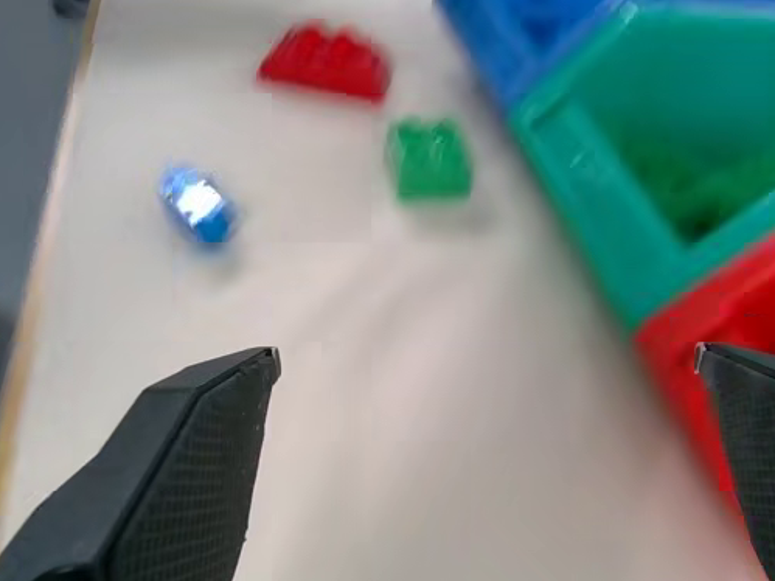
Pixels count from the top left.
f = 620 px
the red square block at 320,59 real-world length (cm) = 5.6
